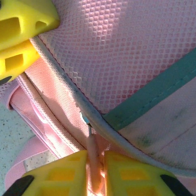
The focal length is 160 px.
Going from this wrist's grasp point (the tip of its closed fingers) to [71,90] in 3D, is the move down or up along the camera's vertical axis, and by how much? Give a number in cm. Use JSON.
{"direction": "up", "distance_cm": 3.9}

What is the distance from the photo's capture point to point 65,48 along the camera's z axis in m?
0.077

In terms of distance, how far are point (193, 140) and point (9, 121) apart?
0.204 m

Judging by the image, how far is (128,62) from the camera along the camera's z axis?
72 millimetres

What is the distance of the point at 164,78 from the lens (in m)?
0.066

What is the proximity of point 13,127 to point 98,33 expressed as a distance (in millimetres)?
179

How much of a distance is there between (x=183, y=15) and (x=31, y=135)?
0.623ft

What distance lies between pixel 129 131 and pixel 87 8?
0.199 ft

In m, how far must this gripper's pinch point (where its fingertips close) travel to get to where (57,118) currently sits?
0.036

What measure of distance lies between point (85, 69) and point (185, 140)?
2.27 inches

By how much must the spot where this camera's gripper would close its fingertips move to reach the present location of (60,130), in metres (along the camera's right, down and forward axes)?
(-0.023, -0.015, 0.010)

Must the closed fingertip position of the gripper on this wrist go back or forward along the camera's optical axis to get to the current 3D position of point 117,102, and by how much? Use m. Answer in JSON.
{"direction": "back", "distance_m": 0.021}

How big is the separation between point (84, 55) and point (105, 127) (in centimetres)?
3.6

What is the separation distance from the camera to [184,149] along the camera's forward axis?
7.6cm

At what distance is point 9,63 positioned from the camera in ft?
0.252

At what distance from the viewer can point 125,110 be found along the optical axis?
0.227ft

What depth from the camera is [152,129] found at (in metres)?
0.072

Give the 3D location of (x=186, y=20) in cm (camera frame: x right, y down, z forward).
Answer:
(3.7, -3.2, 6.7)

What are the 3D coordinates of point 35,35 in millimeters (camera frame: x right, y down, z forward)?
(-29, -29, 73)

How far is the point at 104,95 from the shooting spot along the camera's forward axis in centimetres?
7.3

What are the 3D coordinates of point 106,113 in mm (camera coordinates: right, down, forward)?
(4, 7, 72)

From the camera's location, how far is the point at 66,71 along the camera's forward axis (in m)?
0.075
